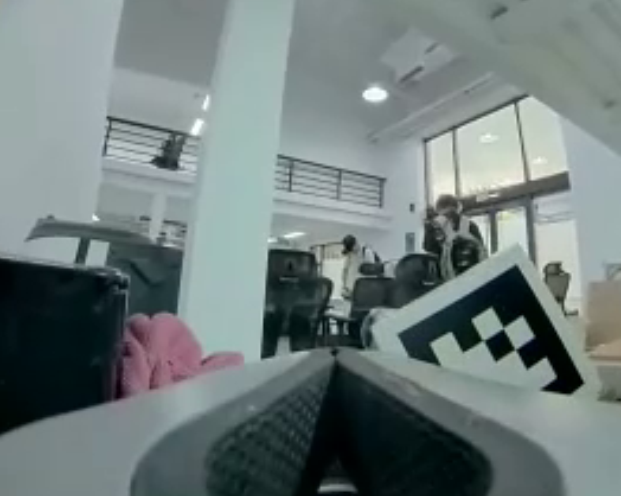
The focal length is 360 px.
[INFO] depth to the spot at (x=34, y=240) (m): 1.21
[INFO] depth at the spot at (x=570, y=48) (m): 2.05
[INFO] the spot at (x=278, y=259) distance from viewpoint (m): 2.14
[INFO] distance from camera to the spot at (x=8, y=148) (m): 1.26
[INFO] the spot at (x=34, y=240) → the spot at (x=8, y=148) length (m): 0.46
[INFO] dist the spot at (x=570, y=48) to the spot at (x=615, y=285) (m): 3.55
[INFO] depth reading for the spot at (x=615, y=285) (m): 3.99
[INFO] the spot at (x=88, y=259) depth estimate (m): 1.26
